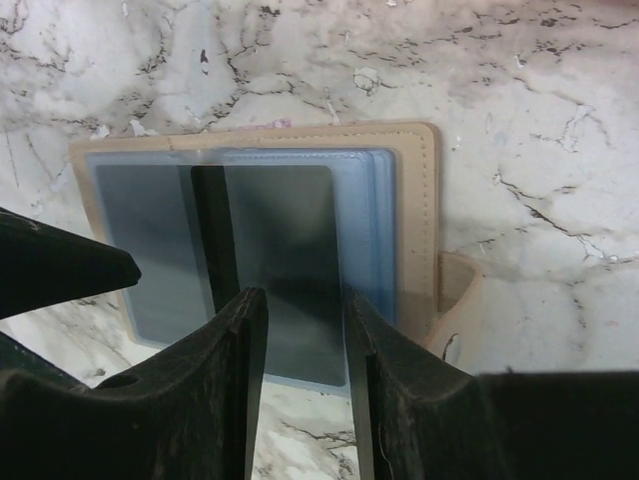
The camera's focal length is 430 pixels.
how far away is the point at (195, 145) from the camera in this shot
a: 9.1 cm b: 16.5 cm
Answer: b
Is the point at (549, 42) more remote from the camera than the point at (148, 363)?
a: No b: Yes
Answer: b
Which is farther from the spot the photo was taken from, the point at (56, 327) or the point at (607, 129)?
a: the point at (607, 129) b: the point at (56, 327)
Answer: b
